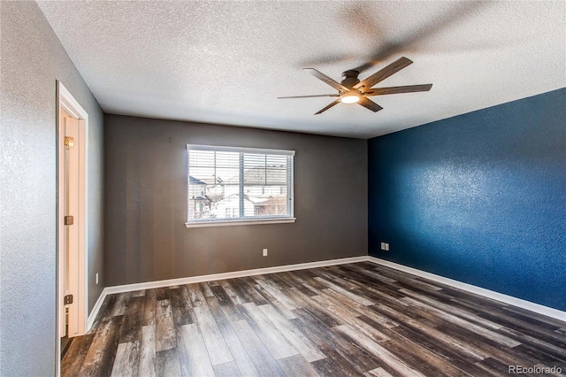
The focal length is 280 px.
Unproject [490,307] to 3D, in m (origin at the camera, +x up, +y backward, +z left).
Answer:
(-1.41, -3.33, -2.46)

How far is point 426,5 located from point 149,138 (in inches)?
148

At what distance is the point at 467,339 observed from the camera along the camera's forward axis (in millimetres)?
2621

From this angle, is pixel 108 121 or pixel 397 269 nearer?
pixel 108 121

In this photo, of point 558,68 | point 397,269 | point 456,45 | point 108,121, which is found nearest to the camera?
point 456,45

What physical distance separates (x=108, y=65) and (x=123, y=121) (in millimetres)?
1749

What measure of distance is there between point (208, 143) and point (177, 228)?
4.55ft

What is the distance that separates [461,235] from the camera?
13.3ft

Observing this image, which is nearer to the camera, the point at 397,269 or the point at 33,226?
the point at 33,226

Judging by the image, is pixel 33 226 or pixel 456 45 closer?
pixel 33 226

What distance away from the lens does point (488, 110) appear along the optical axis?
3.71 meters

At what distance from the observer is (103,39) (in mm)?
2021

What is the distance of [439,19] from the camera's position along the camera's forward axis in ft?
5.92

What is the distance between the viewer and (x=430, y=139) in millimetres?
4508

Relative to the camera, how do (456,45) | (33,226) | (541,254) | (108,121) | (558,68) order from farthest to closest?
(108,121), (541,254), (558,68), (456,45), (33,226)

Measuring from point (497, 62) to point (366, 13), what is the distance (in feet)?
4.81

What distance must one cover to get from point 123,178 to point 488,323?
4.79 meters

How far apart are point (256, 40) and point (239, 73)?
616 millimetres

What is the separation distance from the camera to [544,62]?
2410mm

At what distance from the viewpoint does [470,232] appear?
3.93 m

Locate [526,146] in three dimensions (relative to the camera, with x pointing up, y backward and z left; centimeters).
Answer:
(50, -335, -290)

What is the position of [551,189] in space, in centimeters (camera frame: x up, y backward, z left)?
(-1, -315, -300)

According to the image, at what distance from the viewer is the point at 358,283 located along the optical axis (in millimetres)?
4234
